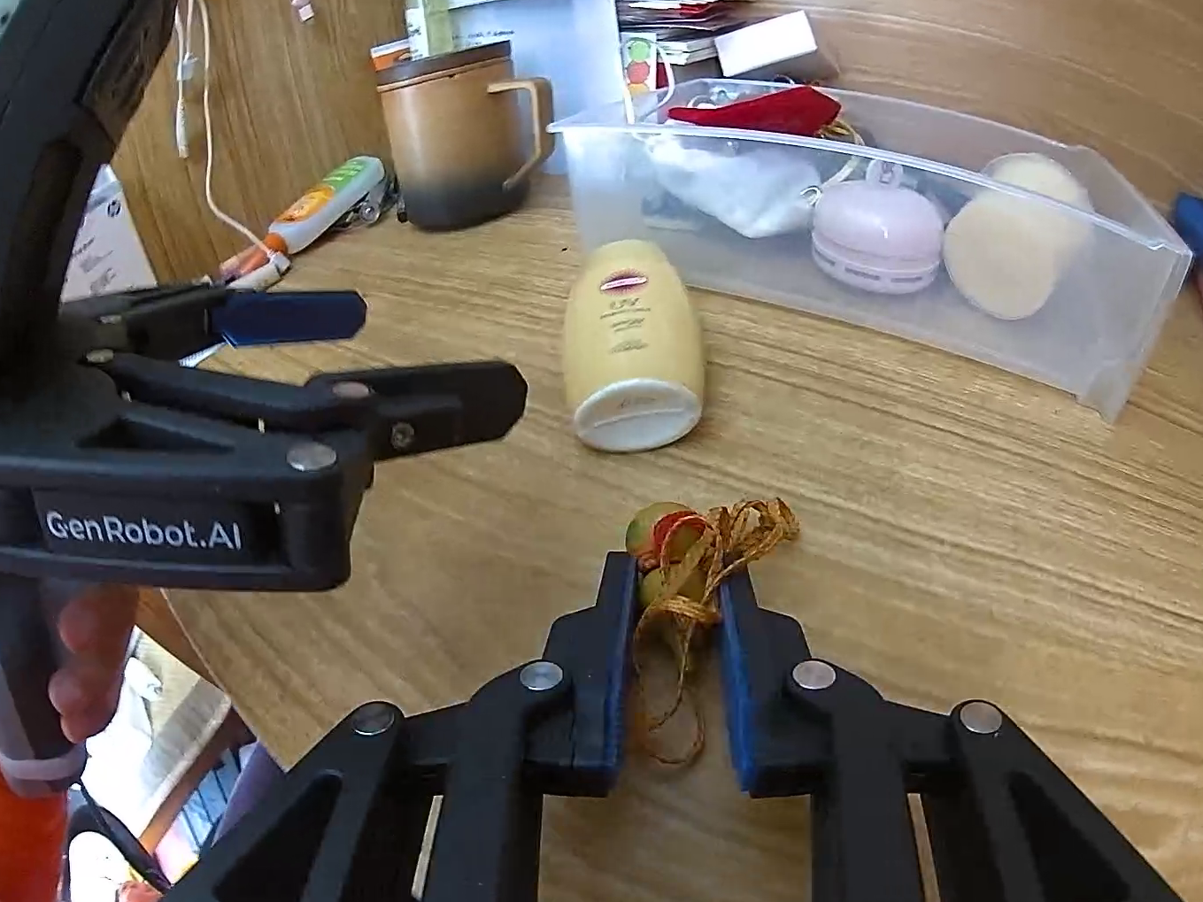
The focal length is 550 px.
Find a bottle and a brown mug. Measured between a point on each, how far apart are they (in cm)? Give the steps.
Bottle: pixel (635, 370), depth ≈ 15.3 cm
Brown mug: pixel (463, 158), depth ≈ 27.9 cm
Offset in the image plane ≈ 18.6 cm
Depth offset = 27.9 - 15.3 = 12.6 cm
Distance = √(offset in the image plane² + depth offset²) = √(18.6² + 12.6²) = 22.5 cm
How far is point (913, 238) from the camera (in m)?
0.171
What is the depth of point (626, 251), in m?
0.210
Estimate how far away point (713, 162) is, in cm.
18.7
